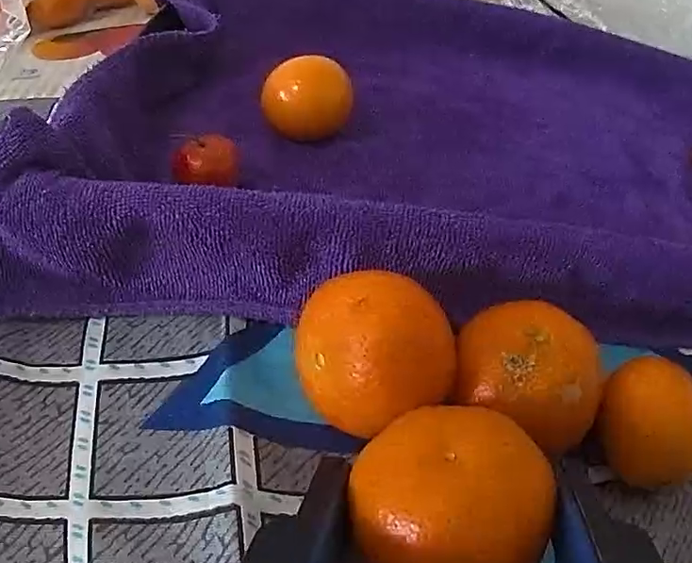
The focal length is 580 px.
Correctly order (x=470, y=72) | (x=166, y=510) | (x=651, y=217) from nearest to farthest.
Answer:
(x=166, y=510) < (x=651, y=217) < (x=470, y=72)

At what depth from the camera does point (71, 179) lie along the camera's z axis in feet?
0.451

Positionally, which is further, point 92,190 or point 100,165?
point 100,165

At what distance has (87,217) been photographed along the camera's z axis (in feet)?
0.444

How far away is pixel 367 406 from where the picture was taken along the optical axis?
121 mm

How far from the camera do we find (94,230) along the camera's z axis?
0.137 meters

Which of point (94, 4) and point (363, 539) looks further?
point (94, 4)

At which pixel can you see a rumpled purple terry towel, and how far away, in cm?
(508, 162), 22.8 cm

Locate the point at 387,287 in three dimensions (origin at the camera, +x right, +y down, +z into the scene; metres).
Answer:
(0.009, 0.001, 0.128)

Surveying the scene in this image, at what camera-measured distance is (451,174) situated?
215 mm

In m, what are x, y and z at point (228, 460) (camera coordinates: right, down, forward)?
(-0.028, 0.040, 0.128)

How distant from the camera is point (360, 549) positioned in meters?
0.099

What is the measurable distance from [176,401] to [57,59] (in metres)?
0.234

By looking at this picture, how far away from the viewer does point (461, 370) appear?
129mm

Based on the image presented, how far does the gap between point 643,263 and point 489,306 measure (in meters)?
0.047

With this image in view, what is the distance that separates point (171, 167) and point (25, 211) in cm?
5.8

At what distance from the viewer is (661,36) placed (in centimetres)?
38.0

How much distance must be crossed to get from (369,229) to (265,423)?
0.053 meters
